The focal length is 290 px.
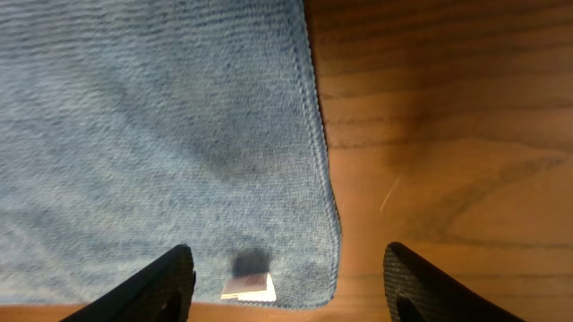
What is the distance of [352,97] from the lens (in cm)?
9.4

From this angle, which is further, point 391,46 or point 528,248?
point 528,248

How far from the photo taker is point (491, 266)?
0.135 m

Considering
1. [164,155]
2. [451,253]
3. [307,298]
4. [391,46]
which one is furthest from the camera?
[307,298]

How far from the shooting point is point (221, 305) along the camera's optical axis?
170 millimetres

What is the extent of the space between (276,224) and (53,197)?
100 millimetres

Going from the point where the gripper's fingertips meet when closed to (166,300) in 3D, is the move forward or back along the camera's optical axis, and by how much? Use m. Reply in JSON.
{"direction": "back", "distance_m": 0.019}

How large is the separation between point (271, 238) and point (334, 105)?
69mm

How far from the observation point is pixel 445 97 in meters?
0.092

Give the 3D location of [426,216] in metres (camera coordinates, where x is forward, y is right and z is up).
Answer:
(0.121, 0.059, -0.024)

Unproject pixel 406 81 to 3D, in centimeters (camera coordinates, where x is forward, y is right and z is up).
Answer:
(9.0, 3.8, 2.4)

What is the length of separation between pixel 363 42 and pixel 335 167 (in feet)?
0.148

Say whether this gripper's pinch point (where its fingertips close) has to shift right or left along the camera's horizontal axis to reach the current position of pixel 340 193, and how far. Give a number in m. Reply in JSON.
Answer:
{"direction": "right", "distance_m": 0.023}

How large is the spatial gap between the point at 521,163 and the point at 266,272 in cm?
11.9

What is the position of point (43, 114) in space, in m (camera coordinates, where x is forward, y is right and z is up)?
(0.105, -0.088, 0.016)

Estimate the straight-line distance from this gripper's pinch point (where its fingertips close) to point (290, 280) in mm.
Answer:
63

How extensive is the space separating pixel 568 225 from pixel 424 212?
0.193 ft

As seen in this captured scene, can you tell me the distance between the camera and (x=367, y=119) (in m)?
0.098

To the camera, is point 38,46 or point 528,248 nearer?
point 38,46

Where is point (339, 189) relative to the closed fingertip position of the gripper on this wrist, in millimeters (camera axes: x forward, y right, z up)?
(20, 22, 23)

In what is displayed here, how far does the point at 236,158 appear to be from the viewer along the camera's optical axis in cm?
11.0

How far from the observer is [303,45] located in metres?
0.084

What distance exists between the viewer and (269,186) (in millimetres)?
117

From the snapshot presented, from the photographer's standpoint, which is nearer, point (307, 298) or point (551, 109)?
point (551, 109)

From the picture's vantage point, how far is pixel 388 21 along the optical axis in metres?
0.080

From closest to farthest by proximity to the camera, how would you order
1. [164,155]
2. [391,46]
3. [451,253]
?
[391,46], [164,155], [451,253]
